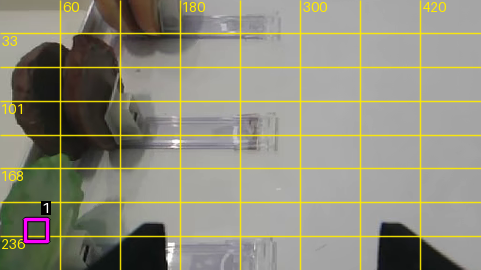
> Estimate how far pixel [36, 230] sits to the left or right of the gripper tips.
Left by 0.134 m.
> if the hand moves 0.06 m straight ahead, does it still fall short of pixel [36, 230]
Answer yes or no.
Yes.
